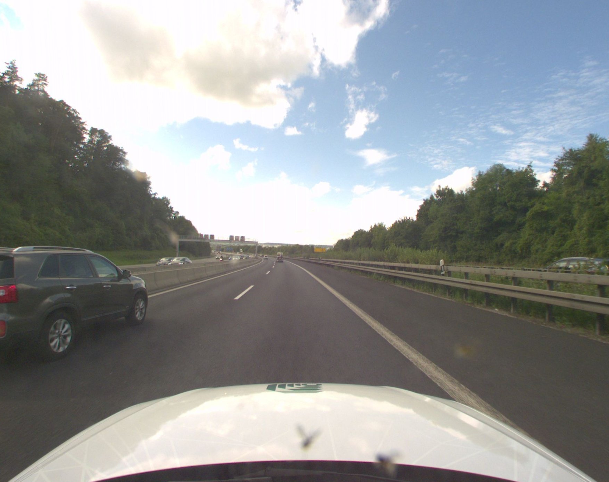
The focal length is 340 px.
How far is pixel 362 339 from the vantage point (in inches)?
242

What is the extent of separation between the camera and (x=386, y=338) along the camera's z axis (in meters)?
6.33

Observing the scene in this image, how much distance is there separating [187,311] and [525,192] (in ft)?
147

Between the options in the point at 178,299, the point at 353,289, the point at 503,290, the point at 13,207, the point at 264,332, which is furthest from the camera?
the point at 13,207

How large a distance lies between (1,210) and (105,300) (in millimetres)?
68699

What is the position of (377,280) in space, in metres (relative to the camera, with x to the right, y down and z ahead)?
(4.63, 2.52, 21.81)

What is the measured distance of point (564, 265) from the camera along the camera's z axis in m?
11.1

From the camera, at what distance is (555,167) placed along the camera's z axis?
39.0 meters

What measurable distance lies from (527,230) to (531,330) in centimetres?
3885

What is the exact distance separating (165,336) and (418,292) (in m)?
10.6

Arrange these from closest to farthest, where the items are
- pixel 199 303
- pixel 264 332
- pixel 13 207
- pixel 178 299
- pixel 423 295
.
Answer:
pixel 264 332, pixel 199 303, pixel 178 299, pixel 423 295, pixel 13 207

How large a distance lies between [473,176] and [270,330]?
52.8 meters

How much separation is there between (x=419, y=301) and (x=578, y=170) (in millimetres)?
32993

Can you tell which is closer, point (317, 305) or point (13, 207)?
point (317, 305)

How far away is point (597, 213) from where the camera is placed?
102 feet

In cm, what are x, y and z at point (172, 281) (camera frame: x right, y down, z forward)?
(-749, 230, 1862)

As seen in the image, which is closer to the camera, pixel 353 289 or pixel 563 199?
pixel 353 289

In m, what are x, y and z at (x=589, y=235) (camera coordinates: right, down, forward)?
(25.33, -0.41, 31.41)

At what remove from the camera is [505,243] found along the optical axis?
4201 centimetres

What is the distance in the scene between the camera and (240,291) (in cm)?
1512

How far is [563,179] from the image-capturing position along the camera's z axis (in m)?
37.5

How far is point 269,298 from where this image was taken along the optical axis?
12.3 meters
